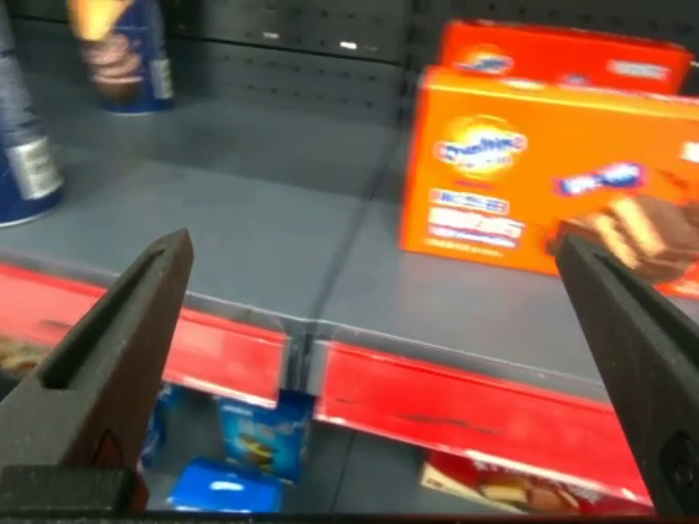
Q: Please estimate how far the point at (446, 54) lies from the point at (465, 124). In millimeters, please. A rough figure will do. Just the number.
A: 171
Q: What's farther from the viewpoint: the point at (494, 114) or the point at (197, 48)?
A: point at (197, 48)
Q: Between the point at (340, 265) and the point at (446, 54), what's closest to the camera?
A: point at (340, 265)
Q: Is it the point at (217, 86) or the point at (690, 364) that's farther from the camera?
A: point at (217, 86)
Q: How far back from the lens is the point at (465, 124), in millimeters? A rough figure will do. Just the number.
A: 238
